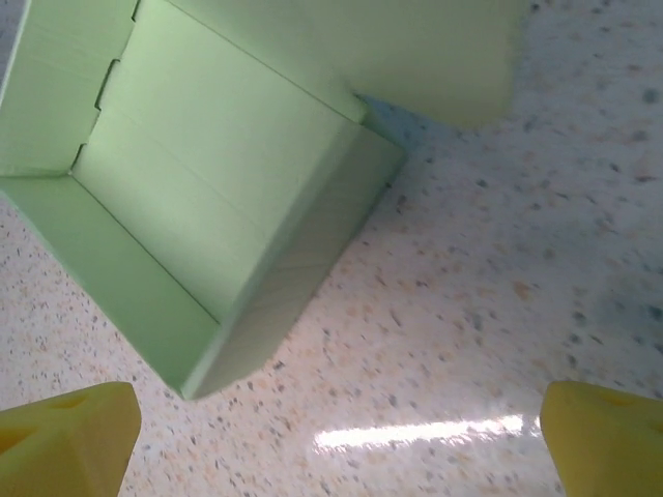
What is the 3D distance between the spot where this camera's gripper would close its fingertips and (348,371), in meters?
0.057

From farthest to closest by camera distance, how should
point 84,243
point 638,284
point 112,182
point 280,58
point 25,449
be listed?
point 112,182 → point 84,243 → point 280,58 → point 638,284 → point 25,449

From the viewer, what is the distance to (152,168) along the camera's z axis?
0.608ft

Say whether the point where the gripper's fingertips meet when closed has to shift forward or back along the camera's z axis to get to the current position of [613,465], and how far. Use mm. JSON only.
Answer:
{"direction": "back", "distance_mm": 22}

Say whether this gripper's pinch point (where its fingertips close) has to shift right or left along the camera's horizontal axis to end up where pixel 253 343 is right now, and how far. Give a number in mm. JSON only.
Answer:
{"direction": "left", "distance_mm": 28}

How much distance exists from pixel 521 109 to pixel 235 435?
0.166 m

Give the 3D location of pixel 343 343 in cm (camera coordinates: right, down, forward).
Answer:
(0.4, 3.3, 14.9)

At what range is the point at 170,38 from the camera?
176 millimetres

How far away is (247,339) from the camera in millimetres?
131

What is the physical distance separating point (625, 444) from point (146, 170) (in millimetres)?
194

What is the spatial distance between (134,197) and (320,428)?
0.443 ft

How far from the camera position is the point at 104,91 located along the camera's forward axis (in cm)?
19.6

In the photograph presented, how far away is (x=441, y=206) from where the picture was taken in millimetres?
131

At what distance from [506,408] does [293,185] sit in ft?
0.343

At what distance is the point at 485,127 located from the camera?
0.404ft

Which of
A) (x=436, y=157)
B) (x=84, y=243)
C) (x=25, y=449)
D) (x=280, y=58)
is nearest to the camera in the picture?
(x=25, y=449)

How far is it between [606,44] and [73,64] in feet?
0.668

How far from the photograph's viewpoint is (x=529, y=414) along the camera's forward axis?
123 millimetres

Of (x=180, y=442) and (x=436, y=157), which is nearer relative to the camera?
(x=436, y=157)

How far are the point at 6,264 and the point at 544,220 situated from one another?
11.58 inches

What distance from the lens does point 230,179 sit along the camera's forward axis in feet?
0.546

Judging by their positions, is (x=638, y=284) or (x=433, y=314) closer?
(x=638, y=284)

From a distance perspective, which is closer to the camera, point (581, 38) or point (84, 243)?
point (581, 38)

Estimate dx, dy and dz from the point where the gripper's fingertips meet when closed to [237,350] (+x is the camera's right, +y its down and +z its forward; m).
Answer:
(-0.032, -0.003, 0.038)

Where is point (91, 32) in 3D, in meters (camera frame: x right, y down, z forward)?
(-0.106, -0.096, 0.175)

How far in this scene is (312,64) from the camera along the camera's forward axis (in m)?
0.145

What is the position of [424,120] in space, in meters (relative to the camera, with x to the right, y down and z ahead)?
(0.030, -0.043, 0.131)
